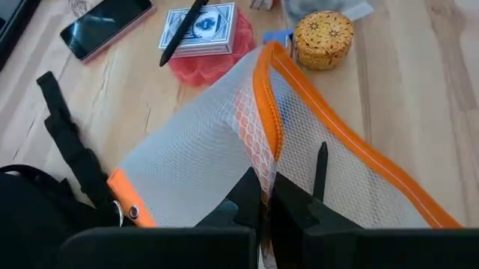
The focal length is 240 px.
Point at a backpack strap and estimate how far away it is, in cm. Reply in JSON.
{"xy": [78, 156], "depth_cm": 29.9}
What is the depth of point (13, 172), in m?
0.291
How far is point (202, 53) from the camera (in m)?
0.292
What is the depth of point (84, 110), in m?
0.346
